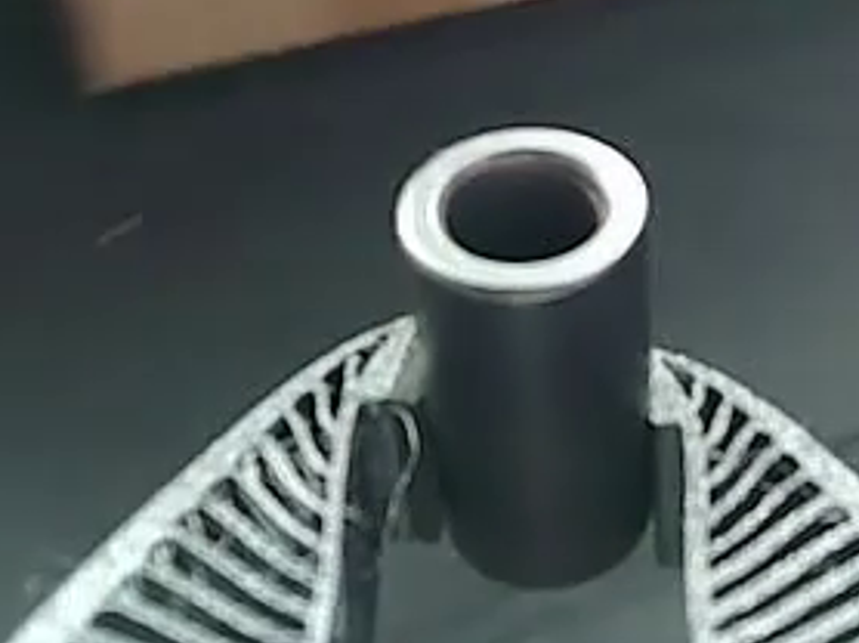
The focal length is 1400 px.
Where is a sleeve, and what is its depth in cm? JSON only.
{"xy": [526, 319], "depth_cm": 10.5}
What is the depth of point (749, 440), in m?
0.114
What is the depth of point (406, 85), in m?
0.367
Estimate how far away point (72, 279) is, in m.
0.313
